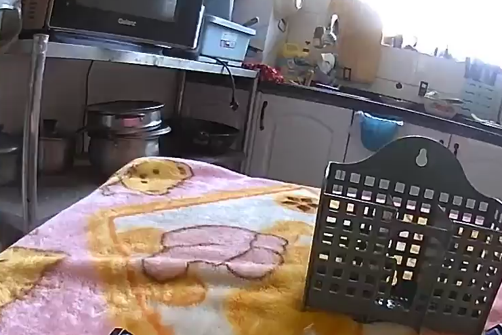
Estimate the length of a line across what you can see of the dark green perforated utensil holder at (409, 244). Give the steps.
Real size ≈ 17.4 cm
Opposite edges: (400, 324), (432, 142)
Size in the image = √((432 − 400)² + (324 − 142)²) = 185 px
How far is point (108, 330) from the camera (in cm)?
27.7
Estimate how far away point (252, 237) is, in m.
0.498
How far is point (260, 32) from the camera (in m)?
1.904
